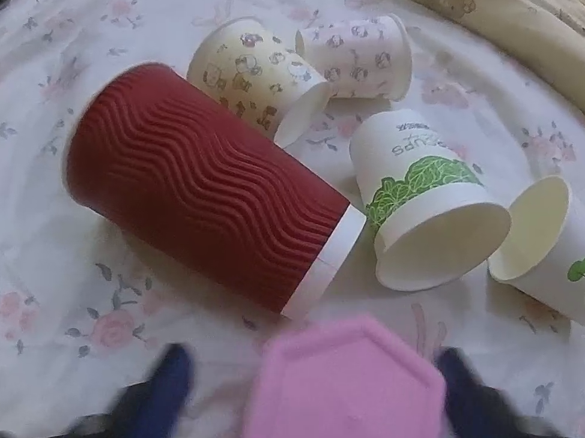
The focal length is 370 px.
**Suppose the camera faces due south. Is the red ribbed cup at (x=160, y=159) on the east or west side of the pink hexagonal cup at (x=344, y=414)?**
East.

**Would `dist(the pink hexagonal cup at (x=344, y=414)) > dist(the red ribbed cup at (x=160, y=159))` evaluate to true, with dist measured from the camera?**
No.

**Rebuilding this photo as paper cutout layers, should the pink hexagonal cup at (x=344, y=414) be placed behind the red ribbed cup at (x=160, y=159)?**
No.

**Trimming the picture from its left side, which would disappear sooner: the pink hexagonal cup at (x=344, y=414) or the red ribbed cup at (x=160, y=159)?**
The red ribbed cup.

